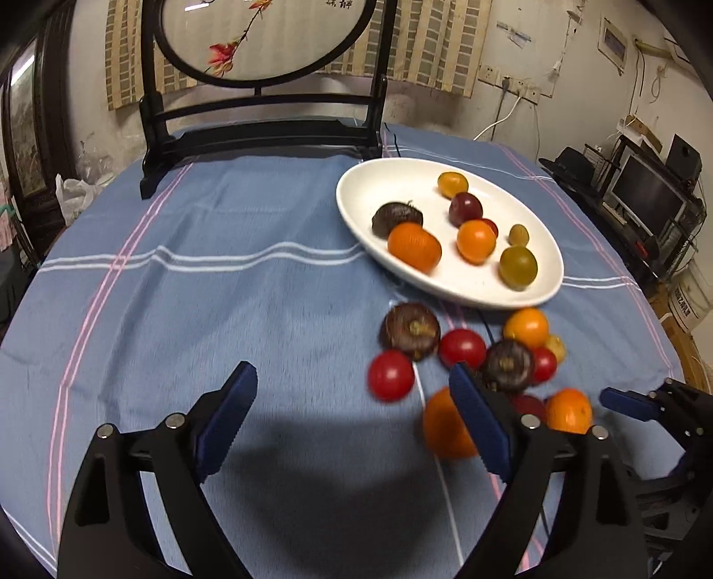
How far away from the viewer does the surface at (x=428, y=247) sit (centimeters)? 20 cm
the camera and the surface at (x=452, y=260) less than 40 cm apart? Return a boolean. true
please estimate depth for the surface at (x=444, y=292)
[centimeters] 18 cm
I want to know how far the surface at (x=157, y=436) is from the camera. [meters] 0.06 m
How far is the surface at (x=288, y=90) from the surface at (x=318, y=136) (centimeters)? 72 cm
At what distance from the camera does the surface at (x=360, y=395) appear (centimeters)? 16 cm
